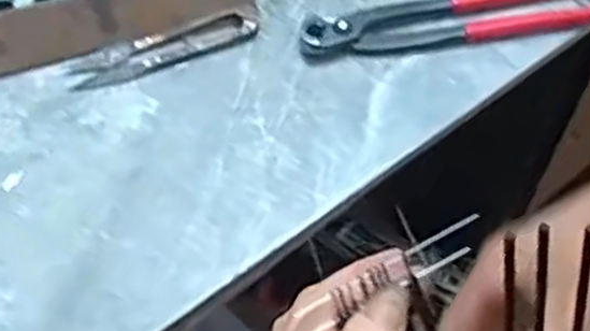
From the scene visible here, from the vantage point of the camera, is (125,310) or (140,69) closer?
(125,310)

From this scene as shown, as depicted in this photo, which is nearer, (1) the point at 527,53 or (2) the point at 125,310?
(2) the point at 125,310

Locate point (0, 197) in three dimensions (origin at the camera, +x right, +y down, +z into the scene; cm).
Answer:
(-15.9, 1.7, 46.0)

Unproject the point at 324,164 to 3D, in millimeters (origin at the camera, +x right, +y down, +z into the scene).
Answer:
(16, -1, 474)

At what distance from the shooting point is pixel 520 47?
52.7cm

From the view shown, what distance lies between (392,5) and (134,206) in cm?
21.1

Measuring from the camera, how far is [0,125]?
48.5cm

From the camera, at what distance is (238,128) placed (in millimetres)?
486

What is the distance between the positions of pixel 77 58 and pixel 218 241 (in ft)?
0.51

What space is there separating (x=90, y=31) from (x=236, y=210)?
151 millimetres

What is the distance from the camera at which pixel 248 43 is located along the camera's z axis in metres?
0.52

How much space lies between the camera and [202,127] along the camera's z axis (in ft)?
1.59

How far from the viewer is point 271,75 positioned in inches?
20.09

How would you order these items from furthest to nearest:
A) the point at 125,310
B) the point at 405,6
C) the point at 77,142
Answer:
the point at 405,6 > the point at 77,142 > the point at 125,310

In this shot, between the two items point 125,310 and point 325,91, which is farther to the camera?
point 325,91

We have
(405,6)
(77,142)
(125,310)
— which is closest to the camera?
(125,310)

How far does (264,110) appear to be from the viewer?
0.49m

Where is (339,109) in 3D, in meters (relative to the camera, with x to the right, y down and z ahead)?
(0.026, -0.034, 0.497)

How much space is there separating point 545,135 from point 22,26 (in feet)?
2.49

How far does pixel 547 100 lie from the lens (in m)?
1.05

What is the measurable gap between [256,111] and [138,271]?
119mm

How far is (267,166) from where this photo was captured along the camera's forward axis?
1.554 ft

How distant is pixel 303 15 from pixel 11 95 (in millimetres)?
186
